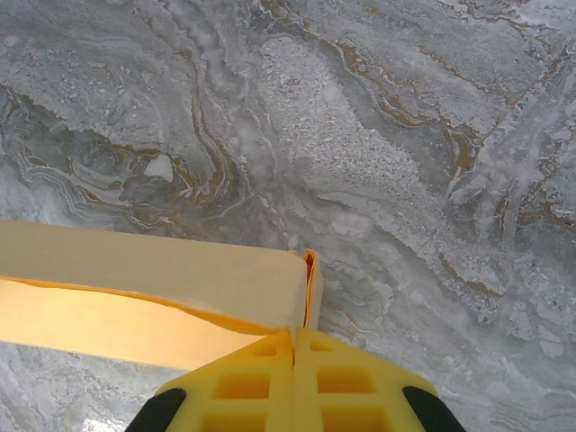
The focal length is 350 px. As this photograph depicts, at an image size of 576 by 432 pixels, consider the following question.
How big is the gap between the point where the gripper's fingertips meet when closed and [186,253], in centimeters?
4.2

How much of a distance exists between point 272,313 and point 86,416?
0.19 metres

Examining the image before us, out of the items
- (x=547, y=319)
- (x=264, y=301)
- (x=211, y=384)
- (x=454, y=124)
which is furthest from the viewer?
(x=454, y=124)

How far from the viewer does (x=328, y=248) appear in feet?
0.70

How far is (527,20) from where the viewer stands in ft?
0.78

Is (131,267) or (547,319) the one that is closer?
(131,267)

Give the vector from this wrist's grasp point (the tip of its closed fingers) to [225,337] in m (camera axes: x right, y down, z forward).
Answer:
(-0.019, -0.001, 0.006)

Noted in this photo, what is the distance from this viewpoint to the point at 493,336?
19.3 cm

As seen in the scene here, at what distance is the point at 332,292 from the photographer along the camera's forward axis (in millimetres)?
208

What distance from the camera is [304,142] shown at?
0.23m

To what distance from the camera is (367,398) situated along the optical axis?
0.199 ft

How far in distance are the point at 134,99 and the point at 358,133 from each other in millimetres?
164

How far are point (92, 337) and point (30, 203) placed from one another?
0.18 meters

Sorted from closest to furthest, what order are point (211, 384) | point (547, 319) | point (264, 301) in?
point (211, 384)
point (264, 301)
point (547, 319)

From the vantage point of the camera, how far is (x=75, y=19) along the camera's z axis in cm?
28.1

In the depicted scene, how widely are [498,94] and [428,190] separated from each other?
8.1 centimetres

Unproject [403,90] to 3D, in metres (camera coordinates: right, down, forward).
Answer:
(0.077, -0.085, 0.235)

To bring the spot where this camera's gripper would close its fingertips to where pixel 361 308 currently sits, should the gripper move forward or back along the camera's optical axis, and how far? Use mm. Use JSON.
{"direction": "forward", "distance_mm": 111}

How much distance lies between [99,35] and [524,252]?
337mm

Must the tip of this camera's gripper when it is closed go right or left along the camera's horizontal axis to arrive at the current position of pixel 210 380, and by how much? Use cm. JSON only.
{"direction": "left", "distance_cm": 1.6}

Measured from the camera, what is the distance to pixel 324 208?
0.725ft

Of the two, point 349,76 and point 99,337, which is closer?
point 99,337

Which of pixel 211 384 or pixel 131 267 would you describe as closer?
pixel 211 384

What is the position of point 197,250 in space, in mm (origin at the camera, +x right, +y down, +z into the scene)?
(-28, 10, 107)

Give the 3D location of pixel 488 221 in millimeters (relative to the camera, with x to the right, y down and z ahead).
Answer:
(119, 3, 209)

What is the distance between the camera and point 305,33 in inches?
10.02

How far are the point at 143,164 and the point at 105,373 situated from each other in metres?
0.14
